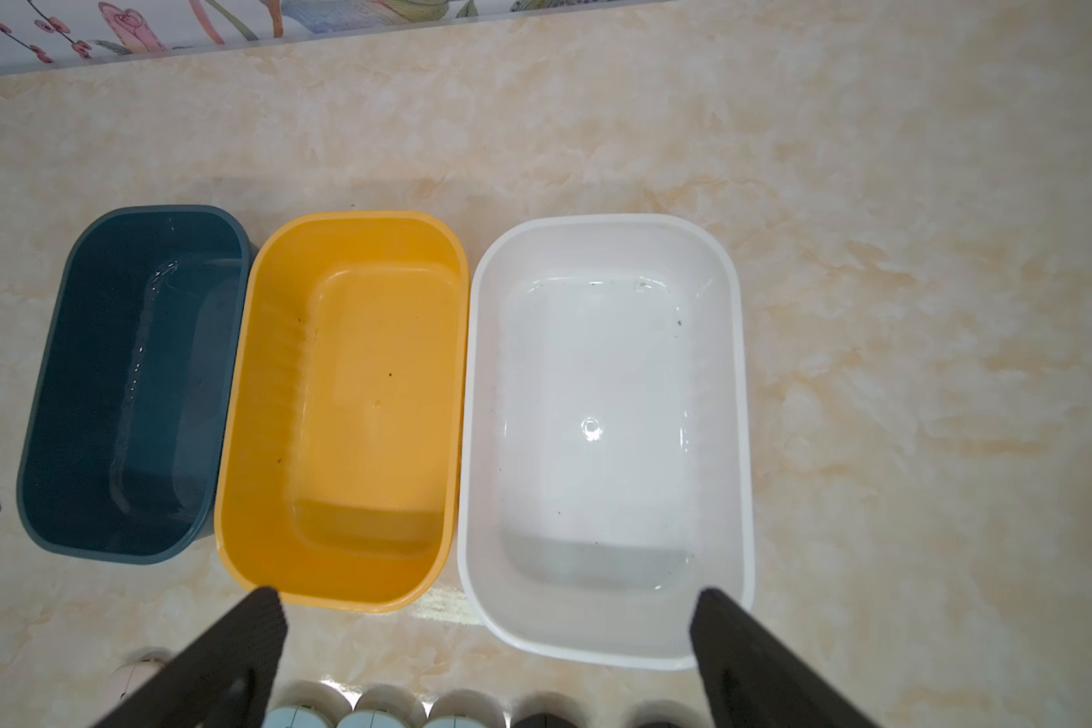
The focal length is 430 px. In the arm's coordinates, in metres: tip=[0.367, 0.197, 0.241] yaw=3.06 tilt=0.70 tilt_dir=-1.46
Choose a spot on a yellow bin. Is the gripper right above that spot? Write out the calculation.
Yellow bin: at (344, 427)
Where the gripper would land: (540, 520)
Error right in the image ~ -0.155 m
Error up in the image ~ 0.065 m
Image right, in the arm's axes = (cos(yaw), sin(yaw)) = (cos(3.06), sin(3.06)) = (-0.997, 0.082)
Image up, in the arm's axes = (-sin(yaw), cos(yaw)) = (-0.082, -0.997)
Move = error right * image right + error up * image up = -0.155 * (-0.997, 0.082) + 0.065 * (-0.082, -0.997) = (0.149, -0.078) m
Target = tip + move = (0.367, 0.197) + (0.149, -0.078) = (0.516, 0.119) m
Length of the move = sqrt(0.149**2 + (-0.078)**2) = 0.168 m
Lined up (within 0.02 m)? 0.168 >= 0.02, so no
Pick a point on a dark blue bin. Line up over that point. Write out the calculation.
Dark blue bin: at (116, 491)
Where the gripper would land: (540, 520)
Error right in the image ~ -0.354 m
Error up in the image ~ 0.015 m
Image right, in the arm's axes = (cos(yaw), sin(yaw)) = (cos(3.06), sin(3.06)) = (-0.997, 0.082)
Image up, in the arm's axes = (-sin(yaw), cos(yaw)) = (-0.082, -0.997)
Move = error right * image right + error up * image up = -0.354 * (-0.997, 0.082) + 0.015 * (-0.082, -0.997) = (0.352, -0.044) m
Target = tip + move = (0.367, 0.197) + (0.352, -0.044) = (0.719, 0.153) m
Length of the move = sqrt(0.352**2 + (-0.044)**2) = 0.355 m
Lined up before the move (within 0.02 m)? 0.355 >= 0.02, so no
